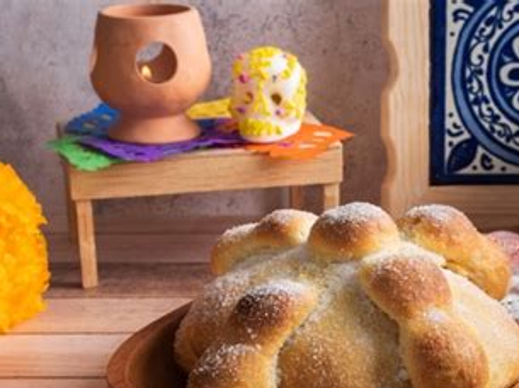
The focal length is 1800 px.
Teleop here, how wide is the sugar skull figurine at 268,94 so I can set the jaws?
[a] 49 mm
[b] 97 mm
a
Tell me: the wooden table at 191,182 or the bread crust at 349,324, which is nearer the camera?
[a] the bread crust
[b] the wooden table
a
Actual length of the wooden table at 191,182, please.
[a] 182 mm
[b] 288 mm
a
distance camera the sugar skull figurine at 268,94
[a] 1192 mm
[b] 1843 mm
a
